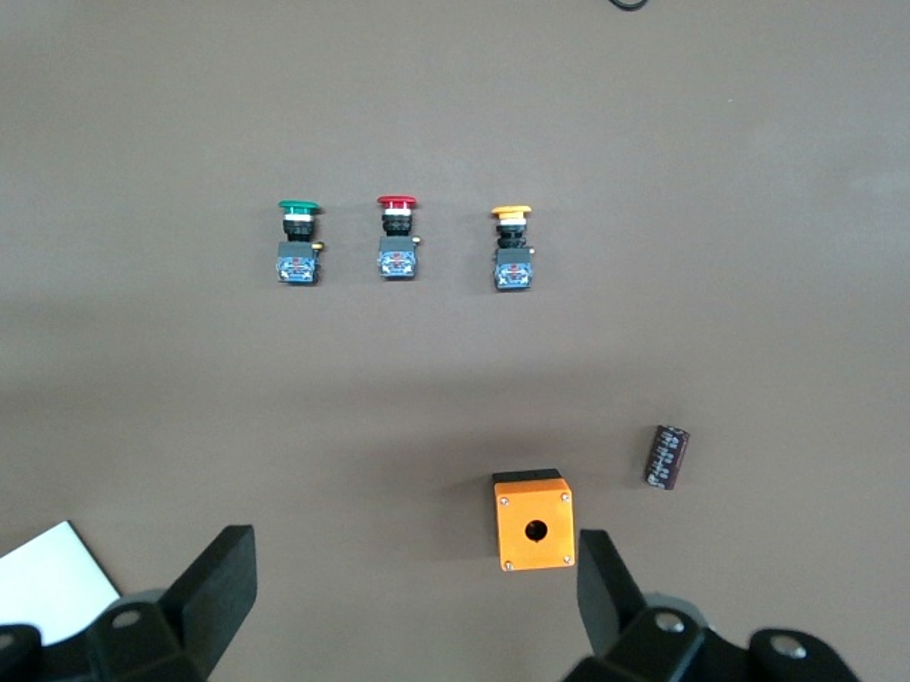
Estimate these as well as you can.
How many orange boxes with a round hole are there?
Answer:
Just one
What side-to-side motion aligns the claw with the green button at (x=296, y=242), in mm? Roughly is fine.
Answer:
Left 142 mm.
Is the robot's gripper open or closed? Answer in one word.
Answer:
Open
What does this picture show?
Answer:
A robot gripper is above a plain grey surface with a few push-button switches, an orange box with a hole in it, a small dark cylinder and a white flat object.
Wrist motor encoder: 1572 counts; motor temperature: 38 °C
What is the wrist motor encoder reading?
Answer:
The wrist motor encoder reads 1572 counts.
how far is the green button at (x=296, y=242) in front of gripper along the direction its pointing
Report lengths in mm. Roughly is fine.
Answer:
385 mm.
